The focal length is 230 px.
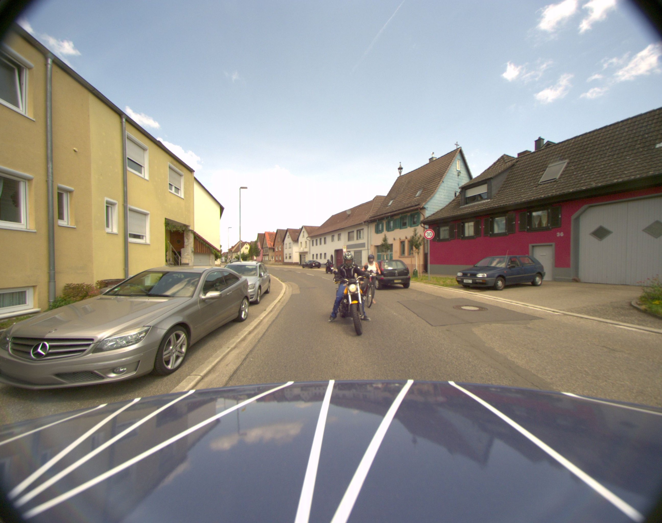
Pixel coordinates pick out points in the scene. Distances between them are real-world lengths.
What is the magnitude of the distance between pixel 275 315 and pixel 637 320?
8.95m

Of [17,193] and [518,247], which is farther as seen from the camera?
[518,247]

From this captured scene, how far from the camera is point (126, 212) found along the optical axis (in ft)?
28.8

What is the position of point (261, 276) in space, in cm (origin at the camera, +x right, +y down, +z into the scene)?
(-271, 47, 895)

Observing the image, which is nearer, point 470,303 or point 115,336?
point 115,336

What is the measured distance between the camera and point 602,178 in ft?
34.5

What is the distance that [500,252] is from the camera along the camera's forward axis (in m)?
14.6

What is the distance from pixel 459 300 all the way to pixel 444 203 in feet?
51.8

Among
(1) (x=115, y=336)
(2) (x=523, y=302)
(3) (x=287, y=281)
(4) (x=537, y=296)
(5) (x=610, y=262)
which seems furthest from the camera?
(3) (x=287, y=281)

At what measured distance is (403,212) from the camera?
71.9 feet

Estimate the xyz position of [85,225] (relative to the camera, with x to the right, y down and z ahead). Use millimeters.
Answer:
(-7488, -1180, 7042)

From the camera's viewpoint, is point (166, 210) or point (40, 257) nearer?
point (40, 257)

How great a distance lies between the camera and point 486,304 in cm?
770

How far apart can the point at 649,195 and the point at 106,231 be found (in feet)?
67.5

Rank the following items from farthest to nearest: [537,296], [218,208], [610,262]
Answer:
[218,208] → [610,262] → [537,296]

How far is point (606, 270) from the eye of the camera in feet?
34.7

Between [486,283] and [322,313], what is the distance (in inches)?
267

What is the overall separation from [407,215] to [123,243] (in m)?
20.9

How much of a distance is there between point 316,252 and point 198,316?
41461 millimetres

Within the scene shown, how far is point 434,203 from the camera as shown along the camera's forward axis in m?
20.8

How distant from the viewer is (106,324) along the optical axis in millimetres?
2910

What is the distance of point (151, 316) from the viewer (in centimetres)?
330

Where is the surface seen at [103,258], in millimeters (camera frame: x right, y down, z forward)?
(-7594, -204, 7711)
